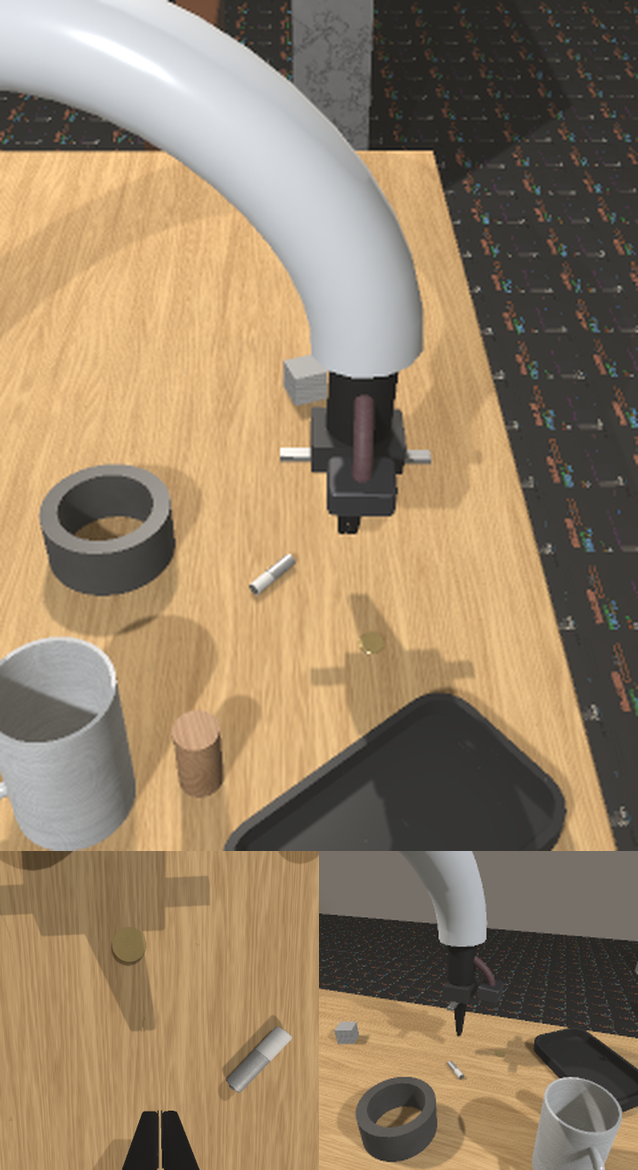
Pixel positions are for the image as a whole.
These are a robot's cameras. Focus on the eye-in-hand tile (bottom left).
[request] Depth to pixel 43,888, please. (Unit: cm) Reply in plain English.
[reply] Close to 11.6 cm.
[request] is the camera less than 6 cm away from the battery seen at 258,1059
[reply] Nope.
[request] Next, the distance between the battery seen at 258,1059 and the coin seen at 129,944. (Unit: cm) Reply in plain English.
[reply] 9.9 cm
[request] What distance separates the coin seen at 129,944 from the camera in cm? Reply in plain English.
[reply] 11.9 cm.
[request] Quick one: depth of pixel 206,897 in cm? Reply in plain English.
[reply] I'd say 12.1 cm.
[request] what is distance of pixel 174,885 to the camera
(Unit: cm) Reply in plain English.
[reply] 12.0 cm from the camera.
